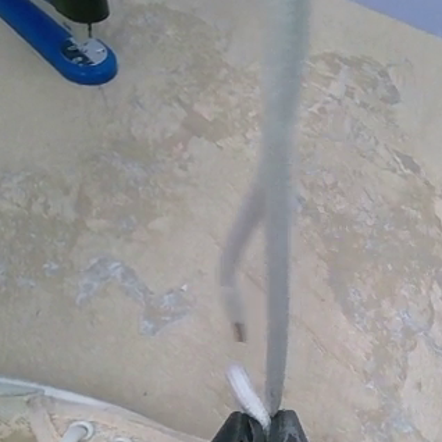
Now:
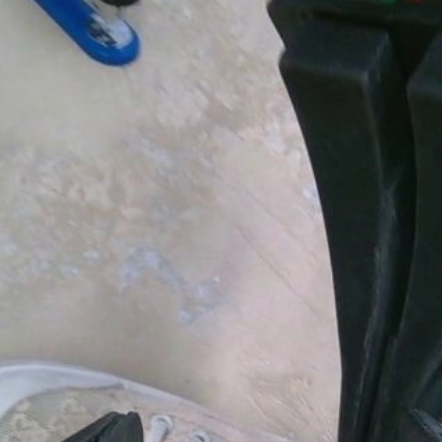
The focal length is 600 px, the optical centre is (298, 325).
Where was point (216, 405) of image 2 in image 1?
[175, 418]
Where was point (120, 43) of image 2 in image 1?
[96, 63]
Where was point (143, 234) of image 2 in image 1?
[108, 244]
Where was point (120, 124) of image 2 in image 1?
[91, 139]
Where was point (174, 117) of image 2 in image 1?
[149, 130]
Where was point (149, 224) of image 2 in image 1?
[114, 234]
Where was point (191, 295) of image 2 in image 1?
[154, 304]
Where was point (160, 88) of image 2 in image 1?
[136, 103]
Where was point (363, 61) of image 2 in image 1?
moved
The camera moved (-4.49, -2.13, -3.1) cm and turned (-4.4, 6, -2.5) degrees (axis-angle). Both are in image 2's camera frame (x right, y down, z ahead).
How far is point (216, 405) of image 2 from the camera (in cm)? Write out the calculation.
In image 1: (175, 418)
Lens distortion: small
With the camera's turn undone = (175, 418) rotated by (4.4, -6, 2.5) degrees = (106, 366)
Shift in x = 106 - 216 = -110 px
Pixels from centre = 106 - 298 = -192 px
Depth = (focal length * move right - pixels from centre * move ahead) / shift = (600 * (-4.49) - (-192) * (-3.1)) / (-110) = (-2694 - 595.2) / (-110) = -3289.2 / (-110) = 29.9 cm
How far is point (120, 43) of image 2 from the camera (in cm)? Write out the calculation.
In image 1: (96, 63)
Lens distortion: small
With the camera's turn undone = (96, 63) rotated by (4.4, -6, 2.5) degrees = (27, -17)
Shift in x = 27 - 120 = -93 px
Pixels from centre = 27 - 298 = -271 px
Depth = (focal length * move right - pixels from centre * move ahead) / shift = (600 * (-4.49) - (-271) * (-3.1)) / (-93) = (-2694 - 840.1) / (-93) = -3534.1 / (-93) = 38.0 cm
